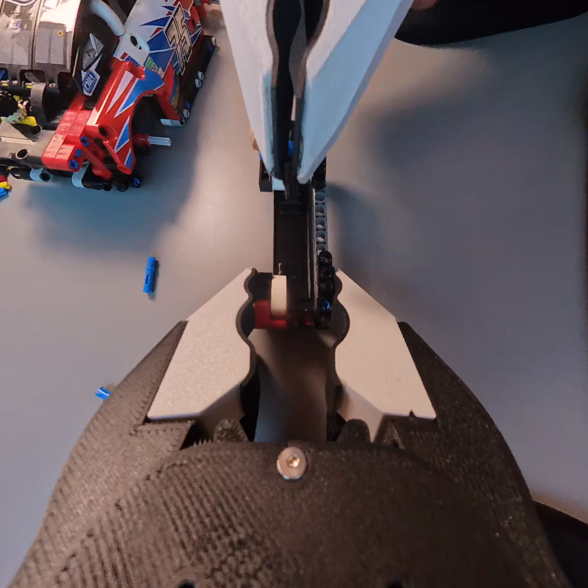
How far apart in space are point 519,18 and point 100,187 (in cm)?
33.6

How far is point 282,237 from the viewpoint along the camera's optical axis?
0.470ft

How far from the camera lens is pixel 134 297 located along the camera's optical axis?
16.1 cm

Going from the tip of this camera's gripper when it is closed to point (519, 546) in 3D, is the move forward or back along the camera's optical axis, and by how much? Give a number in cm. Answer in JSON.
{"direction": "back", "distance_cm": 11.0}

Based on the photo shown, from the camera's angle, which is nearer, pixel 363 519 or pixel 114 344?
pixel 363 519

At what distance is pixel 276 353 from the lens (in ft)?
0.48

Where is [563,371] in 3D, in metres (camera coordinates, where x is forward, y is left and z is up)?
(0.132, -0.145, -0.041)

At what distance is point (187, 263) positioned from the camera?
6.50 inches

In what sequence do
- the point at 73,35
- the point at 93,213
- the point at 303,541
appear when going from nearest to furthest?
the point at 303,541 → the point at 73,35 → the point at 93,213

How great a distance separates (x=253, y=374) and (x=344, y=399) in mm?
28

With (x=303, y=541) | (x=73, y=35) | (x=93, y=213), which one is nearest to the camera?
(x=303, y=541)

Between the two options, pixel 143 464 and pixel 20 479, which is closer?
pixel 143 464

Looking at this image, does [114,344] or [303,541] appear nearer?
[303,541]

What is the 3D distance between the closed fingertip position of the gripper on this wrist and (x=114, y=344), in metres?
0.12

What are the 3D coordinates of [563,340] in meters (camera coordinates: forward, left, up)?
(0.136, -0.149, -0.025)

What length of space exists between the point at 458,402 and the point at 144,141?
8.94 inches

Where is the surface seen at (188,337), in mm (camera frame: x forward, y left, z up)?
(86, 37, -15)

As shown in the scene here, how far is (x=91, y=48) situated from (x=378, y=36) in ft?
0.56

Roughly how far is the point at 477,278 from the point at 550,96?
15.7 cm

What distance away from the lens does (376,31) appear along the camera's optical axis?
0.07 metres

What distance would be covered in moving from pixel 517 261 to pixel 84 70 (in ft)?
0.89

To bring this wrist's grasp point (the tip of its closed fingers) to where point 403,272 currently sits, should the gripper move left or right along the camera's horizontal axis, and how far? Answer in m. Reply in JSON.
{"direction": "right", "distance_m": 0.068}

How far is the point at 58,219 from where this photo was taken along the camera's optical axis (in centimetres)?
18.0

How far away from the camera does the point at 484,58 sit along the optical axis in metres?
0.19

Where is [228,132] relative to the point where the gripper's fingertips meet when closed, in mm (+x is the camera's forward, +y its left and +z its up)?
(39, 51, 111)

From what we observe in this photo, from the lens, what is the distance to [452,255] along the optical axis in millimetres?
154

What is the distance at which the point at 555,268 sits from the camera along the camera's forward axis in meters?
0.15
